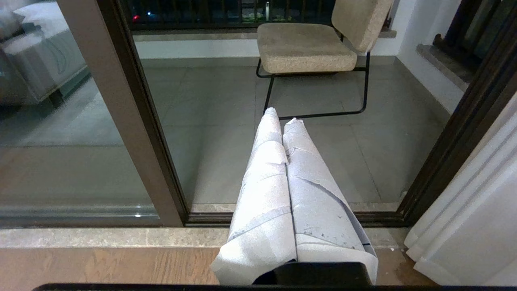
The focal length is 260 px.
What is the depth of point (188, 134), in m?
1.572
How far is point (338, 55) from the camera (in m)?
1.403
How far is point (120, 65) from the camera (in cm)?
60.2
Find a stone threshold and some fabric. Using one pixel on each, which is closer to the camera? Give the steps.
Stone threshold: at (162, 237), depth ≈ 104.1 cm
Fabric: at (302, 47), depth ≈ 149.3 cm
Comparison: 104.1 < 149.3
Answer: stone threshold
